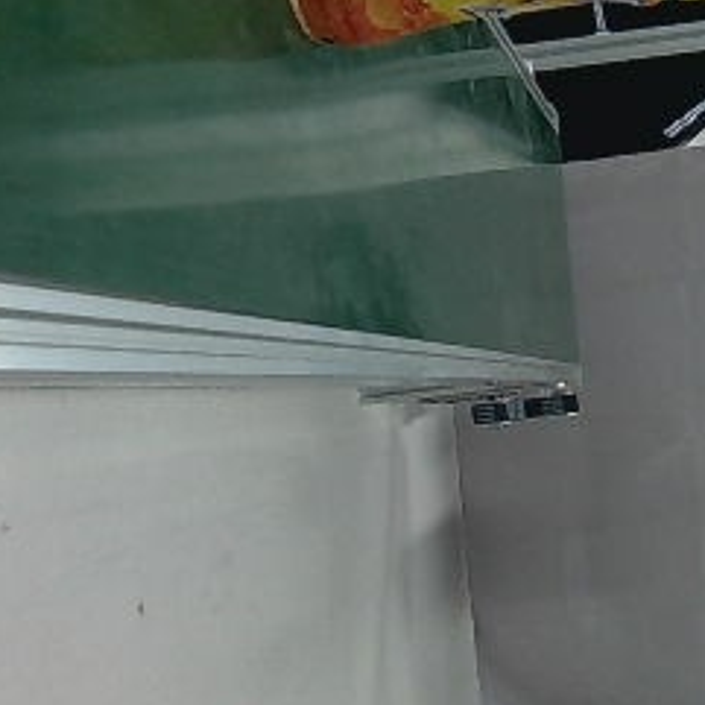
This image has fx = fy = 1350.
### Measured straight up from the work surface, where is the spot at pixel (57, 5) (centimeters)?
0.0

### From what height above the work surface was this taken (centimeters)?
13.8

